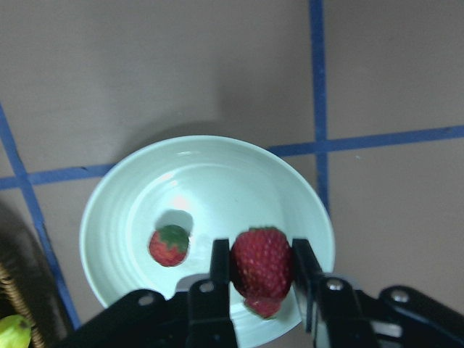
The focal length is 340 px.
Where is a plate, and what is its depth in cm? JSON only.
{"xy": [216, 186], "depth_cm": 27.0}
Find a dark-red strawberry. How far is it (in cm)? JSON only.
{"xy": [168, 246], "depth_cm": 25.7}
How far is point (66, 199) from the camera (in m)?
0.276
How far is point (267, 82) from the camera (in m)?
0.248
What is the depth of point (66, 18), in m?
0.230
